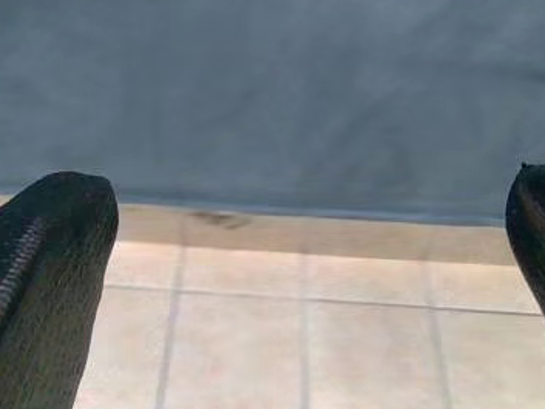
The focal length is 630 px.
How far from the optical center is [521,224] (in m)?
0.098

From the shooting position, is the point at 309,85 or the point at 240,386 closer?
the point at 309,85

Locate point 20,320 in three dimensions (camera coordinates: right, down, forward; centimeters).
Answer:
(-2.6, 1.2, 6.6)

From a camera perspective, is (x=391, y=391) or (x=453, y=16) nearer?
(x=453, y=16)

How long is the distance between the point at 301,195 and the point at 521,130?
0.297m

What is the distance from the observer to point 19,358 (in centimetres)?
6.6

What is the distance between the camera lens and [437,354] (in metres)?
0.880

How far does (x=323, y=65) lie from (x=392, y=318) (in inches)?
15.68

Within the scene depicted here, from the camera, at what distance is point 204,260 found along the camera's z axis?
0.942 meters

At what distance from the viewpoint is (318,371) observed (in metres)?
0.857

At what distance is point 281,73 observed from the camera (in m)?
0.701

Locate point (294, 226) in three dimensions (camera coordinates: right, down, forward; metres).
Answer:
(0.031, 0.029, 0.911)

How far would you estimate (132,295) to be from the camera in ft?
2.964

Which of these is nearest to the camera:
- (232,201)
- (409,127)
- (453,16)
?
(453,16)

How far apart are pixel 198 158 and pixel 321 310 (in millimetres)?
281

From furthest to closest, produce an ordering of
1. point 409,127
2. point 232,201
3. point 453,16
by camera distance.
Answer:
point 232,201, point 409,127, point 453,16

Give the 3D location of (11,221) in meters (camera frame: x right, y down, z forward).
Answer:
(-0.032, 0.002, 0.076)

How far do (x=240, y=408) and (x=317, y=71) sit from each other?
0.436 metres

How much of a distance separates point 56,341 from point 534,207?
0.224 ft

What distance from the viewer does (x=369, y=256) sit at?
3.151 ft

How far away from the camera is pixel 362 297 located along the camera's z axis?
922mm

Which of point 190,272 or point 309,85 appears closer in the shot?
point 309,85

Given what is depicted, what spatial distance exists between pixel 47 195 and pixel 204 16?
1.934 ft
